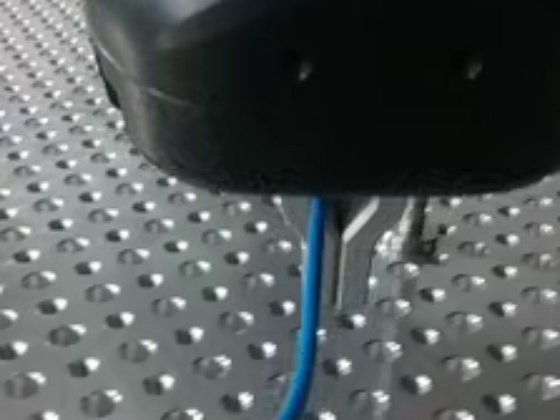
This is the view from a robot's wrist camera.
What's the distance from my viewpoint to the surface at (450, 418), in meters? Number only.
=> 0.176
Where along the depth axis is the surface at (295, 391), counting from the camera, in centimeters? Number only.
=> 17.7
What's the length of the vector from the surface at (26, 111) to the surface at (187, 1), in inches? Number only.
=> 10.6
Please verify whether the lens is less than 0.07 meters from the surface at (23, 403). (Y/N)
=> N
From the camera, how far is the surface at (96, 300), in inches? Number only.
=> 8.4
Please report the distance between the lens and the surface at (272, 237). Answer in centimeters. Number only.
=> 24.5
